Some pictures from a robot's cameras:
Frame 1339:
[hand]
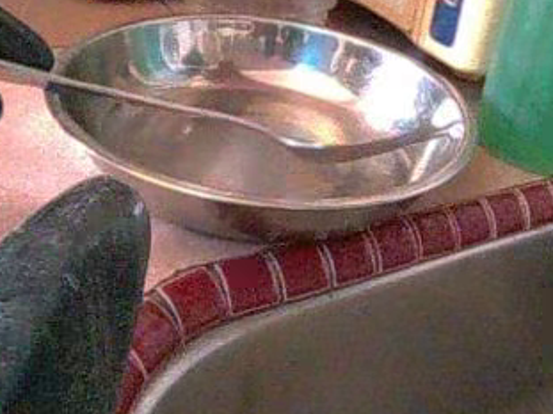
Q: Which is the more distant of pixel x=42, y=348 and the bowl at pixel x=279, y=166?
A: bowl at pixel x=279, y=166
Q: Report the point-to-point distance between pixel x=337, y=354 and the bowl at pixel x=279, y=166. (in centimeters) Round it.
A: 8
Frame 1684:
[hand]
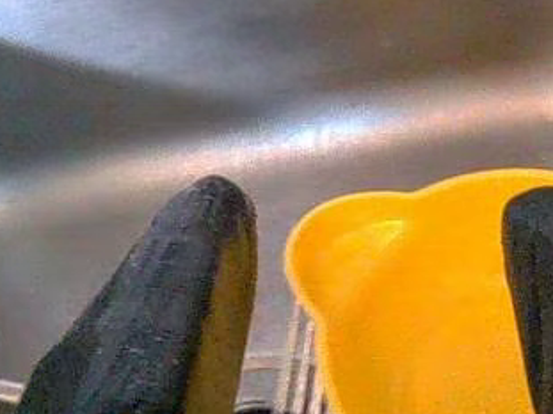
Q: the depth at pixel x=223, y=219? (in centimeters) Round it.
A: 9
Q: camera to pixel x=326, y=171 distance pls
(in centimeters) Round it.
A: 31
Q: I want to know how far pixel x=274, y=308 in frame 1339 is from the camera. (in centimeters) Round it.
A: 25
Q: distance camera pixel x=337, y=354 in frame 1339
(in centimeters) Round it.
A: 27
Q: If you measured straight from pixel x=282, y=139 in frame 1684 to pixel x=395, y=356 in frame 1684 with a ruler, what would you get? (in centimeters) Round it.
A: 12
